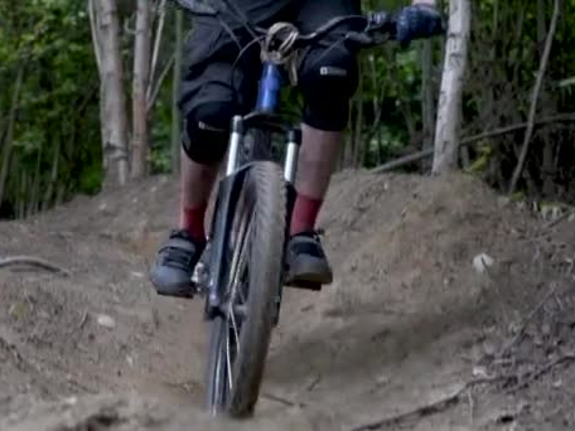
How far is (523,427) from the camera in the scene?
3864 millimetres

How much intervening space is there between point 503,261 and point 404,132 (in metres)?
7.24

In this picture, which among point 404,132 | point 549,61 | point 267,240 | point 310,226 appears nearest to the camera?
point 267,240

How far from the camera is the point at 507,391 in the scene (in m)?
4.15

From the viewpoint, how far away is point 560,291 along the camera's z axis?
4711 mm

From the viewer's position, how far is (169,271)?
4.40m

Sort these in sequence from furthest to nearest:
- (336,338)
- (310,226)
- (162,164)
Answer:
(162,164)
(336,338)
(310,226)

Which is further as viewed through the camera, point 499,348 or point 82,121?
point 82,121

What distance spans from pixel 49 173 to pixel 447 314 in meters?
14.8

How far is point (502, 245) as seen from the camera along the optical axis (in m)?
5.43

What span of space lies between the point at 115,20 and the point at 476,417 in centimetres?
744

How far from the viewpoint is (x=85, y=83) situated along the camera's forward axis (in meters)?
18.0

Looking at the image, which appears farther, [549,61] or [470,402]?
[549,61]

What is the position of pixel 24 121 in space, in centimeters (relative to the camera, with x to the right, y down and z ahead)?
(-345, -123, 1865)

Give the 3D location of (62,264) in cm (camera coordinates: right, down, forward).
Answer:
(-108, 23, 682)

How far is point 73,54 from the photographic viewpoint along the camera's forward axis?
56.4 ft

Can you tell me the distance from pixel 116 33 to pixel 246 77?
6.74 metres

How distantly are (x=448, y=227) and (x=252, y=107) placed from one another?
1649mm

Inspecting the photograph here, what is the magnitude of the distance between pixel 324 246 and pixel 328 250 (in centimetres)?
12

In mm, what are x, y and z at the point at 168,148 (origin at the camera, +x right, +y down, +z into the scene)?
(-1308, -740, 15602)

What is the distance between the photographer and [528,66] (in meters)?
8.92

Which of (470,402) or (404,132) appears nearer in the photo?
(470,402)

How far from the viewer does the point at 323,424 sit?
3.79 m
